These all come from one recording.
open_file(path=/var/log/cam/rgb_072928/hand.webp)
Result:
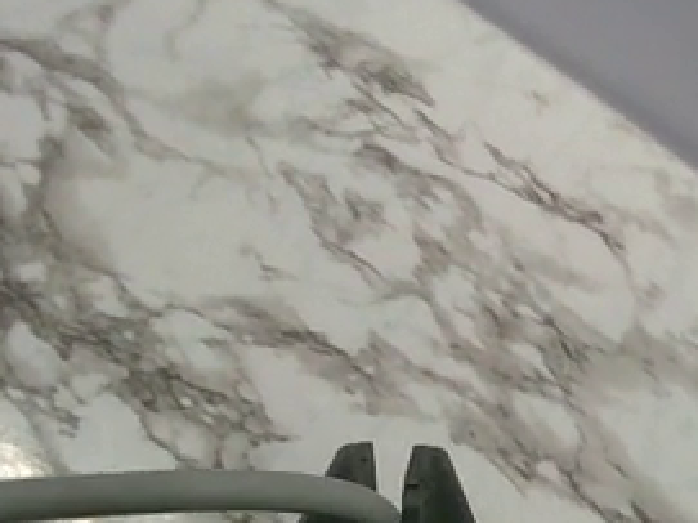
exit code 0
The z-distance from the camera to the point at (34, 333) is 535 mm.
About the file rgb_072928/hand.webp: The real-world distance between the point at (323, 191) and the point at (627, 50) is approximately 196 mm.
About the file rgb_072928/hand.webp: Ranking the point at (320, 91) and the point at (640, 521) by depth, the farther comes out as the point at (320, 91).
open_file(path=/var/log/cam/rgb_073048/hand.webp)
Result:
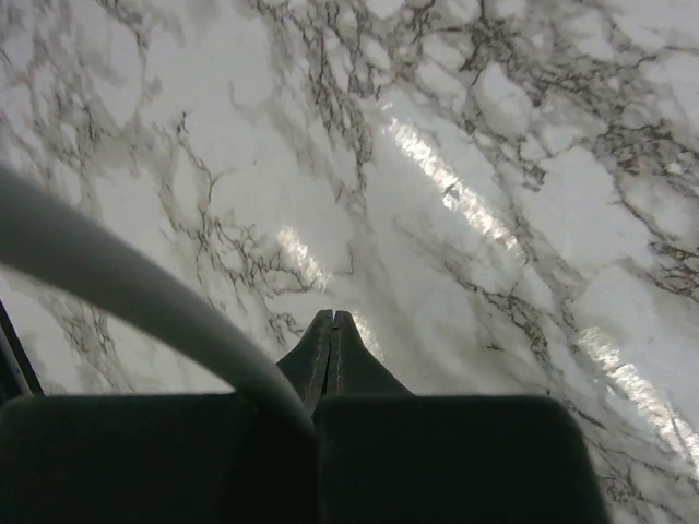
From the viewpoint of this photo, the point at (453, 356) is 218 mm away.
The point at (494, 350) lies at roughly 212 mm from the camera.
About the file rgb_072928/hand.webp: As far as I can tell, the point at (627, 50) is 590 mm from the camera.
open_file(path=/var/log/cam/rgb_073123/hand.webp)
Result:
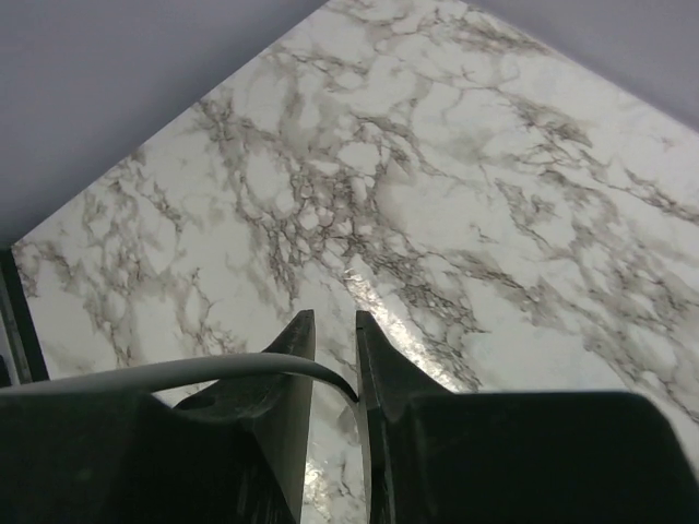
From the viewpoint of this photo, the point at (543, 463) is 30 mm away.
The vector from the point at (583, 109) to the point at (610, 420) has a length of 512 mm.
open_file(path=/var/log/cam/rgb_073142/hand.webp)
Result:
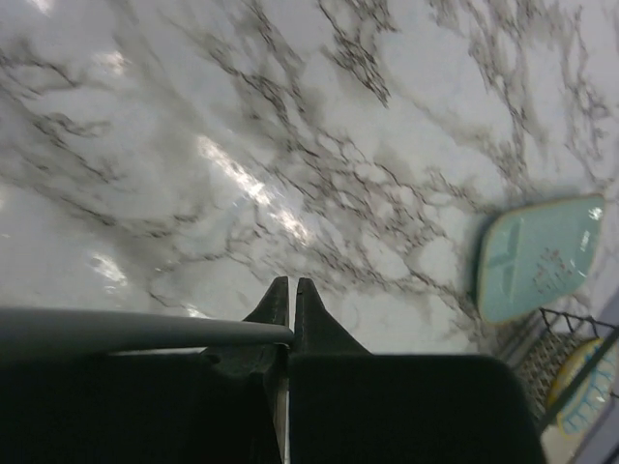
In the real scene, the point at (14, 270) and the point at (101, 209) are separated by 60 mm, point to point.
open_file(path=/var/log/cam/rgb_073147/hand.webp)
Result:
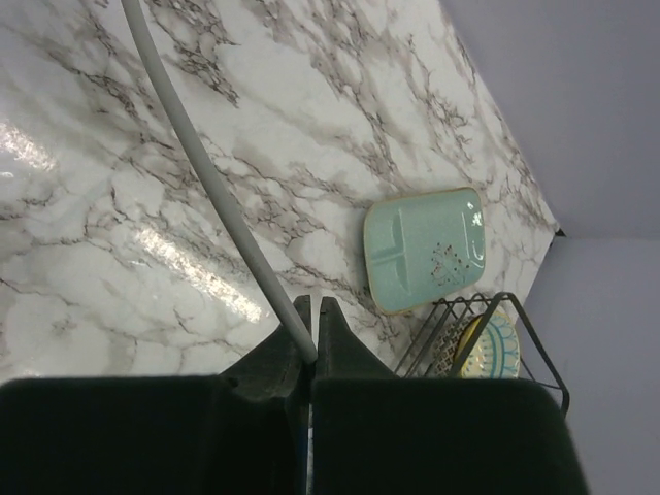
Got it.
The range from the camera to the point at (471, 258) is 573 mm.
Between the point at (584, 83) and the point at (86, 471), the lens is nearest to the point at (86, 471).
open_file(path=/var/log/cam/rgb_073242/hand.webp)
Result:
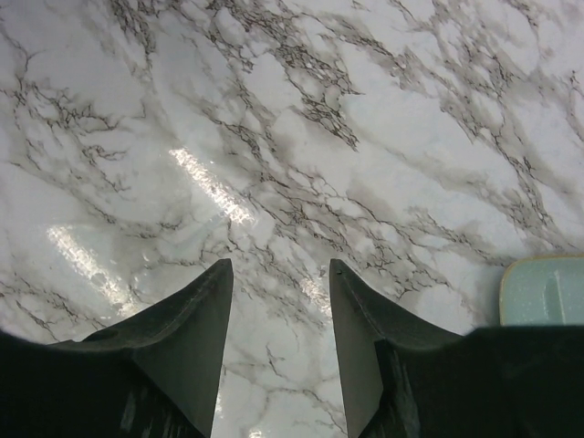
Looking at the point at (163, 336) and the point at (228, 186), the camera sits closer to the point at (163, 336).
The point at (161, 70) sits 322 mm from the camera.
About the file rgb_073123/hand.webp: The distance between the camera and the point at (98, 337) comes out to 509 mm.
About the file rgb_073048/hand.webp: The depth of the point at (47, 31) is 332 mm.
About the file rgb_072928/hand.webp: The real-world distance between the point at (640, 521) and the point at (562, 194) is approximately 196 mm.
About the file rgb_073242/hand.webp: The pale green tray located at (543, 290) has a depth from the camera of 330 mm.
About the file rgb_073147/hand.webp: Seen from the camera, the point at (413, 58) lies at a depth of 509 mm.
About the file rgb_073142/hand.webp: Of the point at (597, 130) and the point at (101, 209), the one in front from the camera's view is the point at (101, 209).
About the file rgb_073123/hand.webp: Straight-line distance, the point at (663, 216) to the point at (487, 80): 242 mm.
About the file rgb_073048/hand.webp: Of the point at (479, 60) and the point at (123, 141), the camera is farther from the point at (123, 141).
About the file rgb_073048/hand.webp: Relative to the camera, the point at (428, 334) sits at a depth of 223 mm.
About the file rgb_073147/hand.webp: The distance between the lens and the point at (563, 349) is 658 mm.
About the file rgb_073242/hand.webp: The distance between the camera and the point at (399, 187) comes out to 337 mm.
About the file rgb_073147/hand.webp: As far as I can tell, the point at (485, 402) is 32 mm from the camera.
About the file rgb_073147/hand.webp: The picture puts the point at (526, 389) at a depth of 33 mm.
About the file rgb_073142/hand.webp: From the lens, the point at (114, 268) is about 248 mm away.
